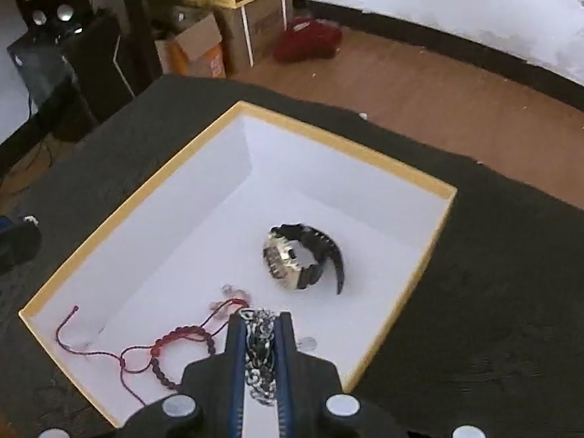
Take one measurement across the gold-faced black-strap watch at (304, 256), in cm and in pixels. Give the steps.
True size ≈ 7.8 cm
Opposite edges: (263, 253), (343, 260)
Apparent size = √((343 - 263)² + (260 - 253)²) = 80 px
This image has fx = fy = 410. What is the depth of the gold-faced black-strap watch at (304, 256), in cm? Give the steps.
Depth = focal length · true size / apparent size = 410 · 7.8 / 80 = 40.0 cm
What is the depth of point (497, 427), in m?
0.293
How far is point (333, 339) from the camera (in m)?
0.364
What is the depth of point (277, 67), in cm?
145.4
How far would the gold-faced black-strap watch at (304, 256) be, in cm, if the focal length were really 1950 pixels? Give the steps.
Depth = focal length · true size / apparent size = 1950 · 7.8 / 80 = 190.1 cm
